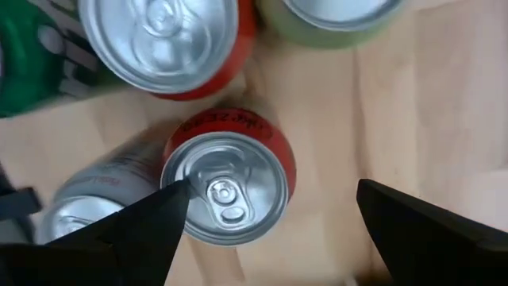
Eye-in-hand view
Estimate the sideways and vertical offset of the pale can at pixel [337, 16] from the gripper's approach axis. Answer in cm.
right 2.1, up 6.7
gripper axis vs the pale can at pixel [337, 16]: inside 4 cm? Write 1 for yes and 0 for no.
0
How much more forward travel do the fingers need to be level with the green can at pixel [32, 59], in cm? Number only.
1.7
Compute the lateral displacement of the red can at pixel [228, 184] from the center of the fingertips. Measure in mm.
left 20
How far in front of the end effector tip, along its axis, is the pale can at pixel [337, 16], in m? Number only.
0.009
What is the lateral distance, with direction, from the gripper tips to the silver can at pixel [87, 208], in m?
left 0.085
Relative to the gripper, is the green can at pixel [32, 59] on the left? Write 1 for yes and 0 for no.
1
